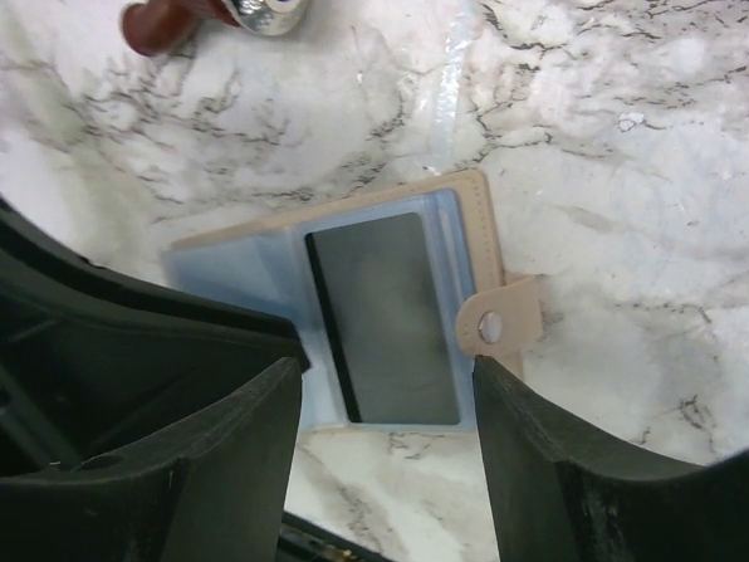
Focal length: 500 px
If a printed copy of the photo were rotated by 180 degrees once, where would the beige cover at pixel [512, 298] be, left or right? Left.
If a tool sits on the right side of the small brown tap fitting at pixel [155, 25] in the camera's view and pushes it sideways, will the small brown tap fitting at pixel [155, 25] move away from the gripper? Yes.
